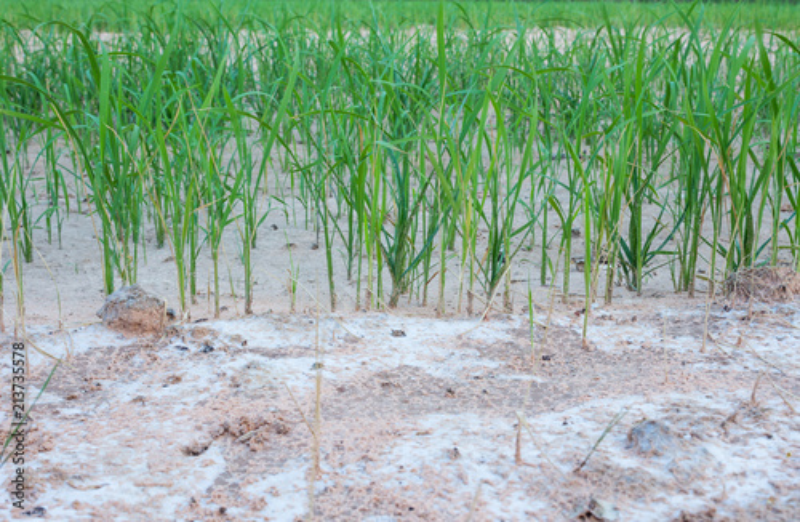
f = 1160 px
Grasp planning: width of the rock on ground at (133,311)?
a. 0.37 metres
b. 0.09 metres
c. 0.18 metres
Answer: b
